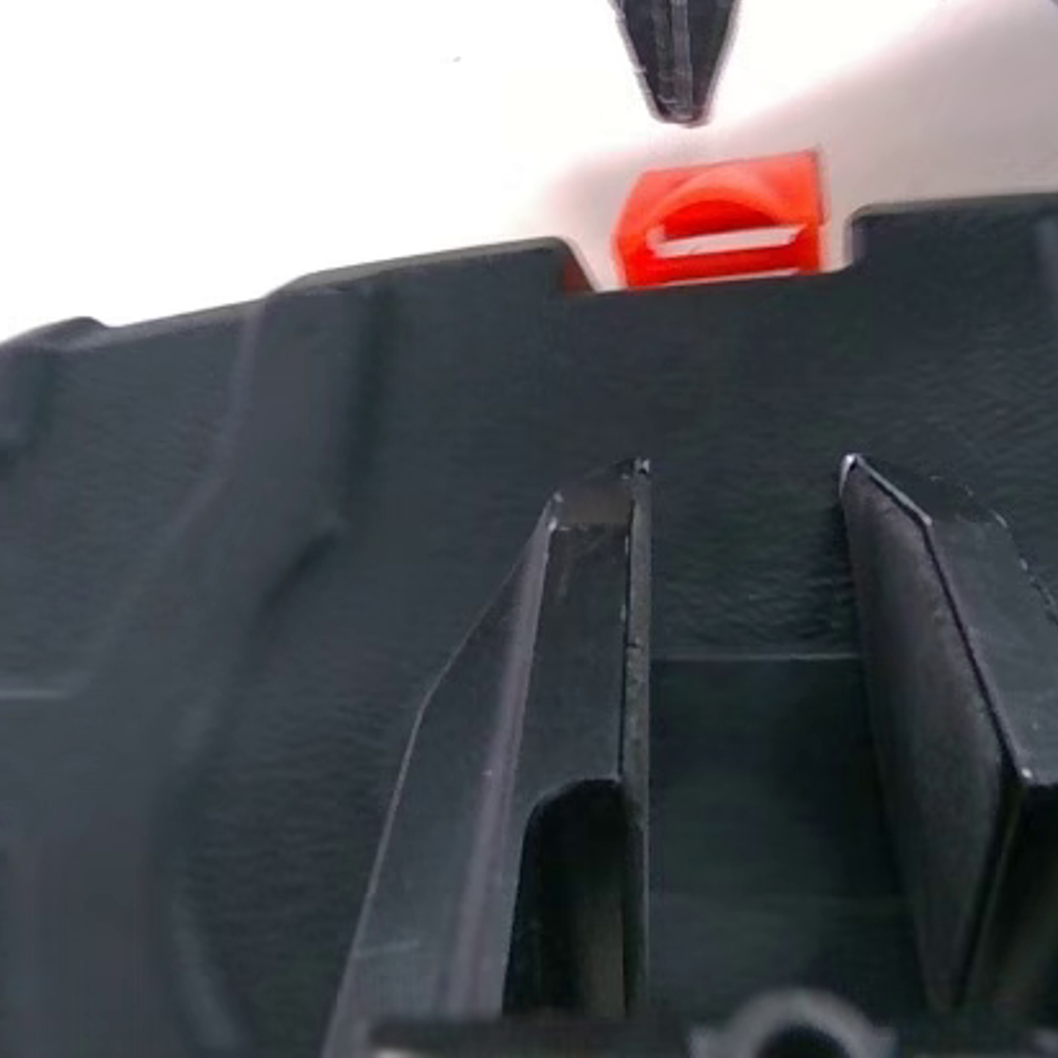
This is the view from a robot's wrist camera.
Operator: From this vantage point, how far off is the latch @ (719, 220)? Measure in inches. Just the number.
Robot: 5.1
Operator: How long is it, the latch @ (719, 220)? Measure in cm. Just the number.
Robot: 2.8
